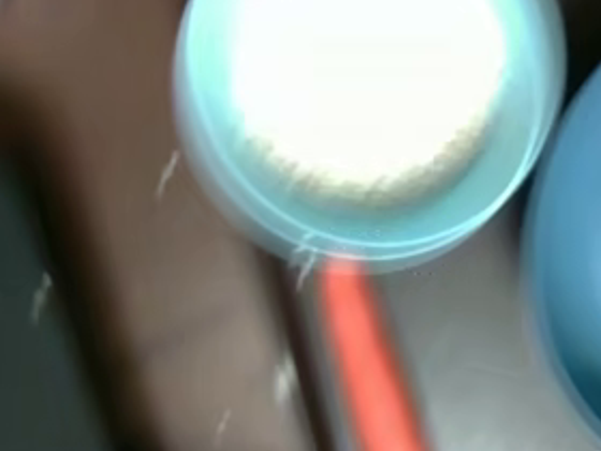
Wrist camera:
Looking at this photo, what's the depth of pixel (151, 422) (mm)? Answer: 307 mm
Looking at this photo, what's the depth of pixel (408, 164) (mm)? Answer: 262 mm
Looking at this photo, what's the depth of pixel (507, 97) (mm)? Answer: 235 mm
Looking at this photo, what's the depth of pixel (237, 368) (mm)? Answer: 299 mm
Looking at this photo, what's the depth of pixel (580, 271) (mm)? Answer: 269 mm
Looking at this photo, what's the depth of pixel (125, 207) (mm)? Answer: 292 mm
